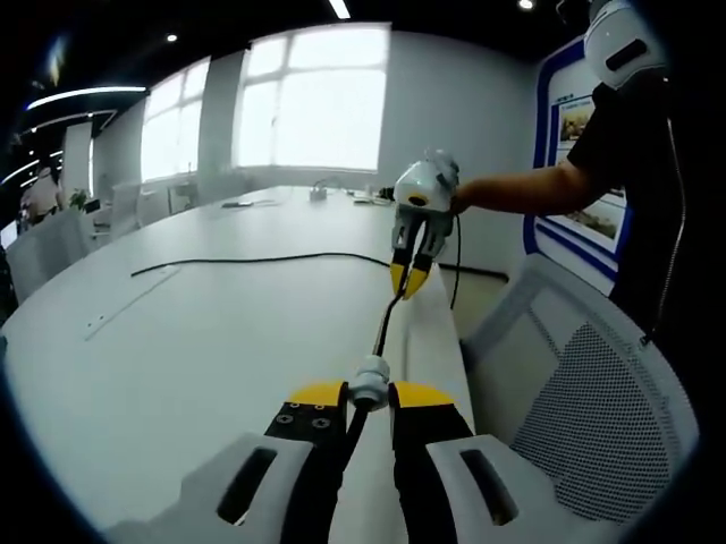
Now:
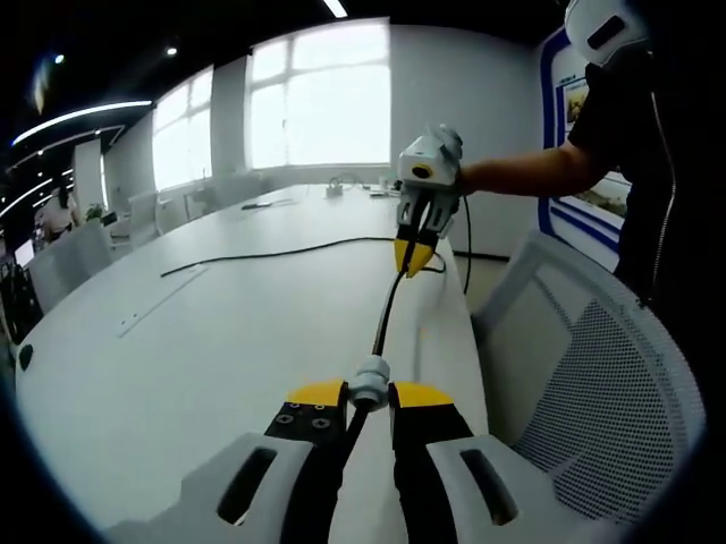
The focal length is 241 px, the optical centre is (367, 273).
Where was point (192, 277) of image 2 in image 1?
[165, 277]
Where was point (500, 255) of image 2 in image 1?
[486, 269]
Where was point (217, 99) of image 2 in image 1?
[210, 91]
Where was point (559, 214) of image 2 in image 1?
[545, 231]
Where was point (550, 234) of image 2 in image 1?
[536, 250]
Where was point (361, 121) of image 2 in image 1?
[351, 126]
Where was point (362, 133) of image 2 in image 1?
[351, 138]
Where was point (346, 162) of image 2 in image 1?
[333, 166]
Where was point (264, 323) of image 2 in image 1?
[240, 338]
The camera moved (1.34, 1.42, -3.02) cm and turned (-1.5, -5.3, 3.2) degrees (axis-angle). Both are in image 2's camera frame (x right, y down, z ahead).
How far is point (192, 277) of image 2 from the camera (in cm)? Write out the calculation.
In image 1: (165, 277)
Lens distortion: too large to triangulate
Depth by eye ≈ 45.6 cm
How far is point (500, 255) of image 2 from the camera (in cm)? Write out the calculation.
In image 1: (486, 269)
Lens distortion: too large to triangulate
Depth by eye ≈ 230.9 cm
